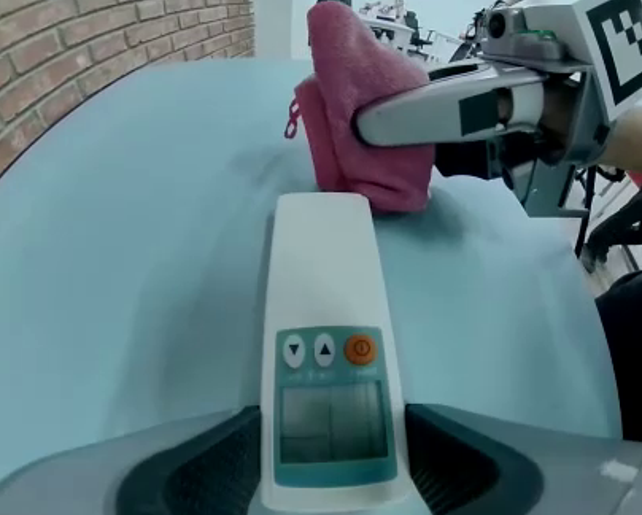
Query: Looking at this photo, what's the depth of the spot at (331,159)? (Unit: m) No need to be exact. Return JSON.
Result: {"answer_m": 0.15}
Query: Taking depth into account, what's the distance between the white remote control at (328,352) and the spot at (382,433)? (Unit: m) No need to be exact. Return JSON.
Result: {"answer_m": 0.04}
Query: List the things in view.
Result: White handheld device, pink cloth, two grippers, pale blue surface, brick wall.
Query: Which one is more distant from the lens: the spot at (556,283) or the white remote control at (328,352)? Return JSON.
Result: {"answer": "spot at (556,283)"}
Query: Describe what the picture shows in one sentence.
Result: A gripper holds a white handheld device with a small screen and buttons over a pale blue surface, while another gripper holds a pink cloth near a brick wall.
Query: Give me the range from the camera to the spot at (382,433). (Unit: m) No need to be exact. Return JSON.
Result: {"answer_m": 0.08}
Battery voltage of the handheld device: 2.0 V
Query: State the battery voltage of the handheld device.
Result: The handheld device's battery voltage is 2.0 V.
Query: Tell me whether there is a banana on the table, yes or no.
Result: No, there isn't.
